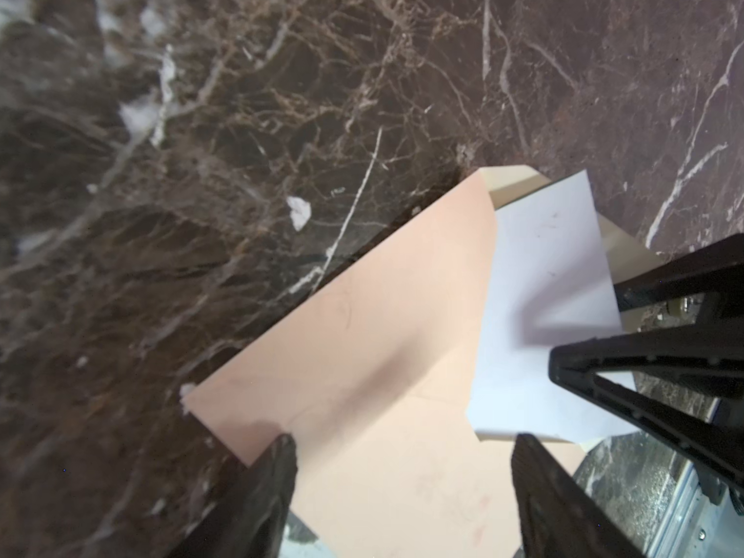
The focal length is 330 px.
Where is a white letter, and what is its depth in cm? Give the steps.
Location: (539, 287)
Edges: (524, 196), (553, 438)
Span in the image = √((553 - 524)² + (438 - 196)²) = 244 px
Actual span ≈ 10.6 cm
Depth = focal length × actual span / span in the image = 330 × 10.6 / 244 = 14.3 cm
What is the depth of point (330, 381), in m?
0.102
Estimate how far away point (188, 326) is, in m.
0.082
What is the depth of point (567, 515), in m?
0.065
